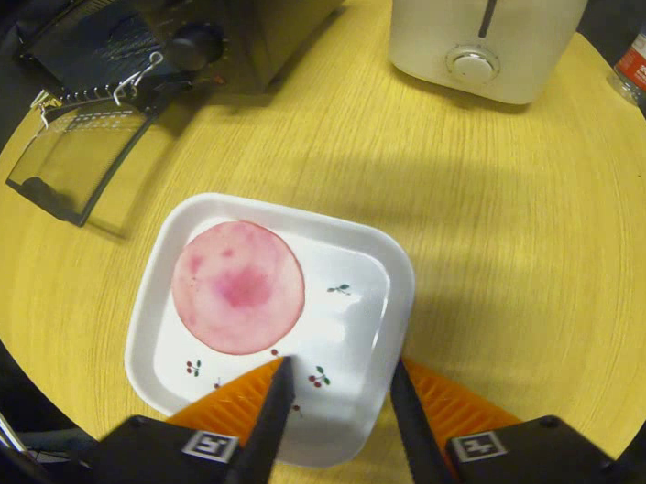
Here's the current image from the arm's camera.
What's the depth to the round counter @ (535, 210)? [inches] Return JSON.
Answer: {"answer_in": 6.1}
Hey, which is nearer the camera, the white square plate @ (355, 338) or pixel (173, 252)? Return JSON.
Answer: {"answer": "white square plate @ (355, 338)"}
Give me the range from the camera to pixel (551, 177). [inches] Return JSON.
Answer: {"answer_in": 6.4}
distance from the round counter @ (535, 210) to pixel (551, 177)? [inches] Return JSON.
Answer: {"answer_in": 1.7}
